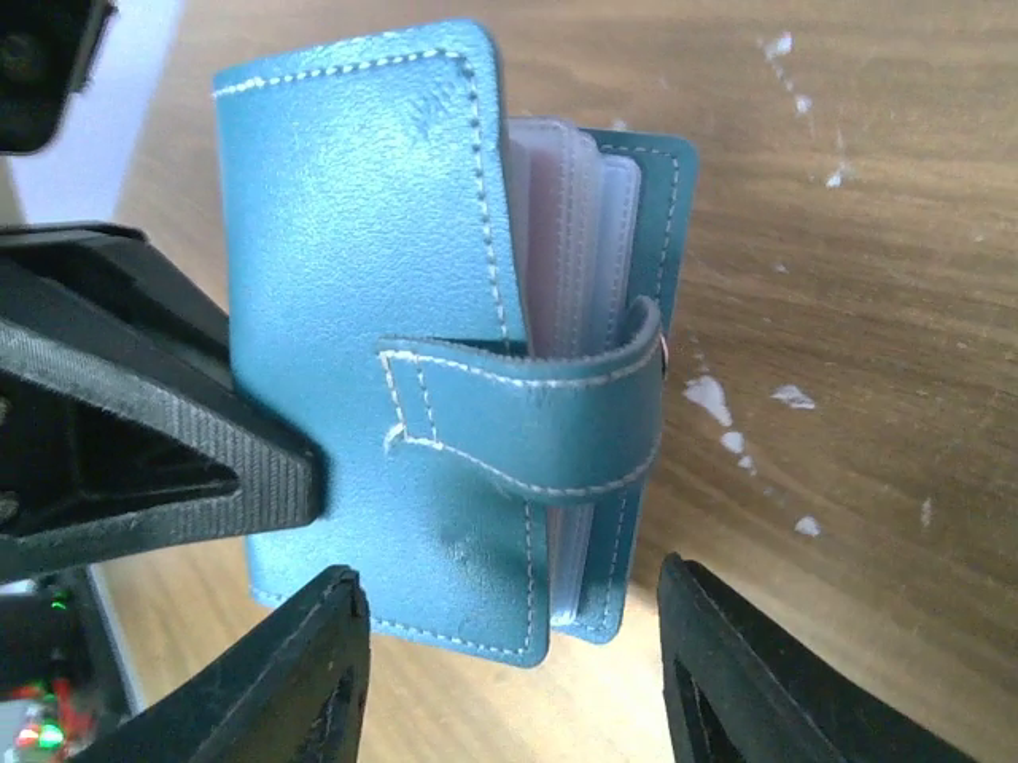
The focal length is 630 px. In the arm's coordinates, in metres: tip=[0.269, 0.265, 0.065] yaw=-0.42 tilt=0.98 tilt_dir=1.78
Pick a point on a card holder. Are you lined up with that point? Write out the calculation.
Card holder: at (468, 406)
Going straight down, the gripper lands at: (547, 595)
Gap right in the image ≈ 0.004 m
Gap up in the image ≈ 0.027 m
Image right, in the arm's axes = (cos(yaw), sin(yaw)) = (cos(-0.42), sin(-0.42)) = (0.913, -0.408)
Image up, in the arm's axes = (-sin(yaw), cos(yaw)) = (0.408, 0.913)
Move = gap right × image right + gap up × image up = 0.004 × (0.913, -0.408) + 0.027 × (0.408, 0.913) = (0.015, 0.023) m
Goal = tip + move = (0.269, 0.265) + (0.015, 0.023) = (0.284, 0.288) m
Distance to move = √(0.015² + 0.023²) = 0.027 m
Lined up (within 0.02 m)? 0.027 ≥ 0.02, so no
